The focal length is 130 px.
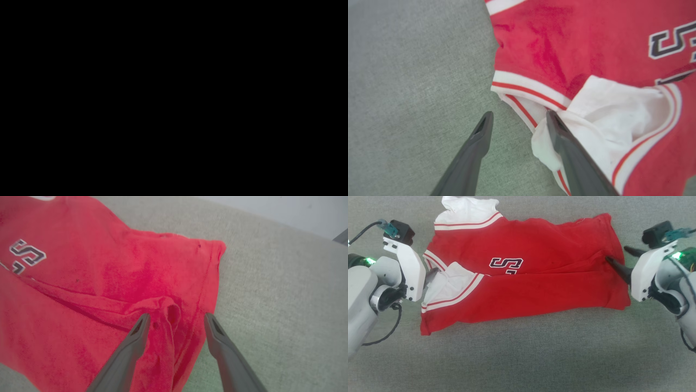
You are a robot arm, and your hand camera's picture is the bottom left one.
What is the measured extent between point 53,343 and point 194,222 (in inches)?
8.83

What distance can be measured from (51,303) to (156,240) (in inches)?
5.26

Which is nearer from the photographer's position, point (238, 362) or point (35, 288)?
point (238, 362)

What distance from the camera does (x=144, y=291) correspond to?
0.471 ft

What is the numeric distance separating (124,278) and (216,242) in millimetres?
118

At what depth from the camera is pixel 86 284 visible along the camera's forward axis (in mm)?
146

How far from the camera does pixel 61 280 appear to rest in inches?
5.86

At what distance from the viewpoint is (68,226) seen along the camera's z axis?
17.7 cm

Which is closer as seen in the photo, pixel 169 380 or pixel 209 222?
pixel 169 380

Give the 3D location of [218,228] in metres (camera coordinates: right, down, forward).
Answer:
(0.064, -0.095, 0.193)

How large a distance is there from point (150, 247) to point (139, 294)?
0.185 feet

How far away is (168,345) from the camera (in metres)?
0.118

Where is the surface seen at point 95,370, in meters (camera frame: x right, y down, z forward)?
(-0.069, 0.067, 0.115)

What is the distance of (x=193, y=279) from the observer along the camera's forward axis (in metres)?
0.145

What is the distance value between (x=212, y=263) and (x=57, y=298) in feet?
0.571

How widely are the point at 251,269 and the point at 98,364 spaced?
7.60 inches

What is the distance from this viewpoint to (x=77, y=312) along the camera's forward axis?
0.135 meters

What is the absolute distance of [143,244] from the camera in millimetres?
156

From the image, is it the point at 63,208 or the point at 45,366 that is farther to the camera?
the point at 63,208

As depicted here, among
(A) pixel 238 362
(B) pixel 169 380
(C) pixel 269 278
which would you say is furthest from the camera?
(C) pixel 269 278

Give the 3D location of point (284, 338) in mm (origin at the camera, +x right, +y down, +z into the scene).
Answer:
(113, 46, 134)

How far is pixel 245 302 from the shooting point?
0.485ft

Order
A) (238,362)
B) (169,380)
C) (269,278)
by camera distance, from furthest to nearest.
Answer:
(269,278) → (169,380) → (238,362)
